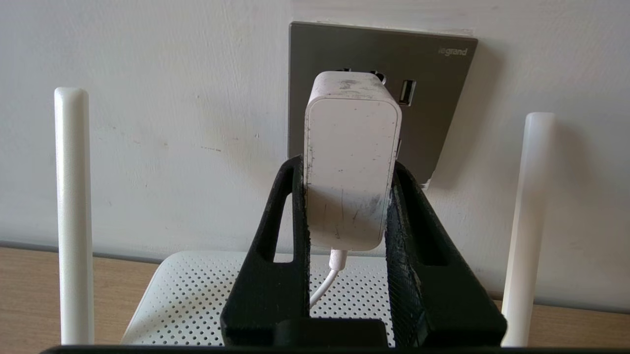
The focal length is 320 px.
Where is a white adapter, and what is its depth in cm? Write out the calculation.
Pixel: (351, 157)
Opposite edges: (304, 159), (394, 162)
Apparent size = √((394 − 304)² + (162 − 159)²) = 90 px
Actual size ≈ 3.0 cm
Depth = focal length × actual size ÷ apparent size = 320 × 3.0 ÷ 90 = 10.7 cm
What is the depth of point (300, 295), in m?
0.074
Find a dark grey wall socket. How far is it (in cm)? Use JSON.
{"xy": [432, 113], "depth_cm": 17.6}
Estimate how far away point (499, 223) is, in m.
0.221
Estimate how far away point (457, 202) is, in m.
0.215
